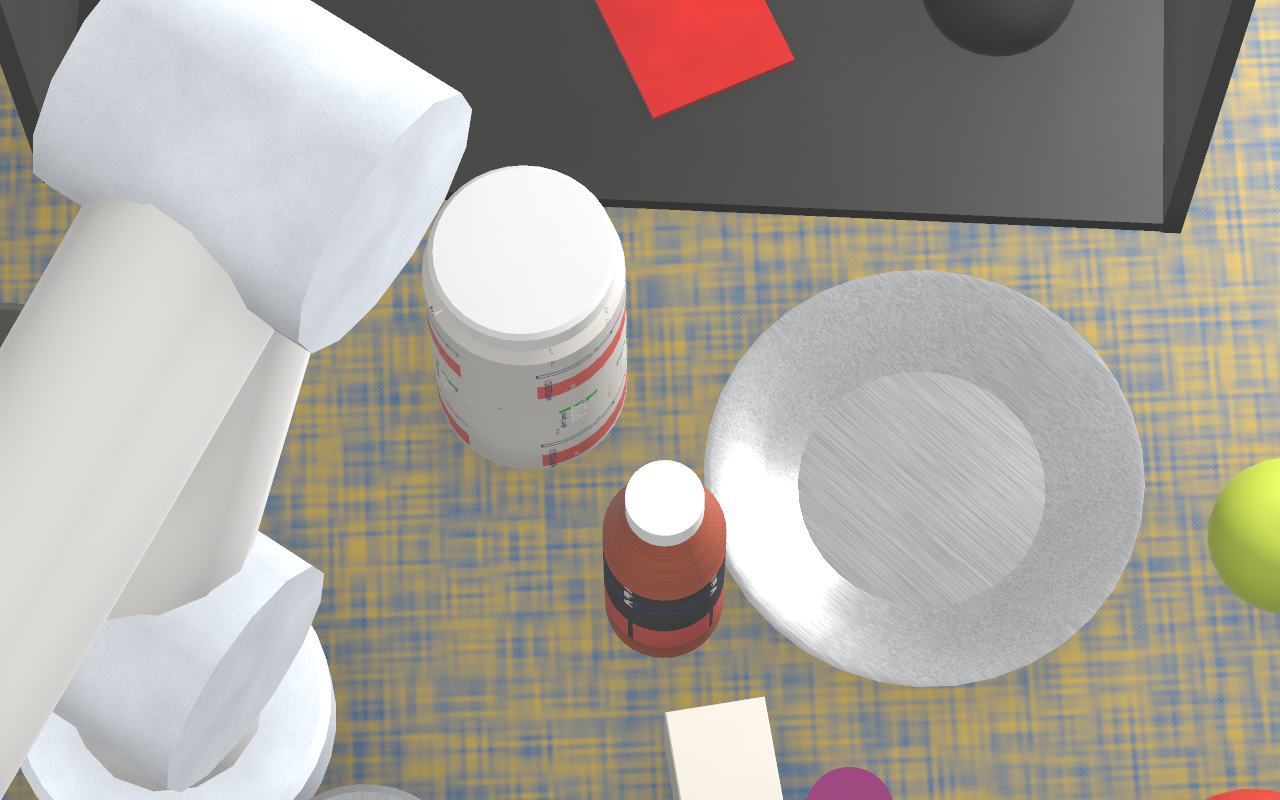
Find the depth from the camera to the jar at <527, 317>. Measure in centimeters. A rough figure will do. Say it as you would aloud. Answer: one hundred fifty-three centimetres
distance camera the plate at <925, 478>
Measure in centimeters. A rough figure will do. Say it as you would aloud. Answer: one hundred sixty-six centimetres
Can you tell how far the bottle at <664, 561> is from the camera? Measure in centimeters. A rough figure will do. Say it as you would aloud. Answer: one hundred fifty-four centimetres
